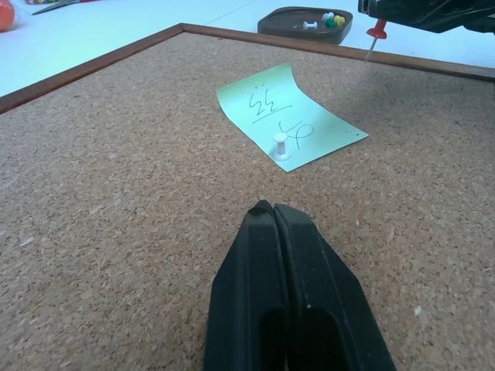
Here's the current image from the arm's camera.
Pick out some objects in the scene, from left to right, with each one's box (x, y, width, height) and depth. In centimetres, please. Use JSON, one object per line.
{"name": "cork board", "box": [0, 33, 495, 337], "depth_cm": 13.1}
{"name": "green sticky note", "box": [217, 63, 150, 109], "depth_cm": 18.3}
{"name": "black tray", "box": [258, 7, 95, 38], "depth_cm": 30.8}
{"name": "white push pin", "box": [274, 133, 16, 28], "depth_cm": 14.5}
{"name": "yellow push pin", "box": [334, 15, 12, 11], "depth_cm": 29.6}

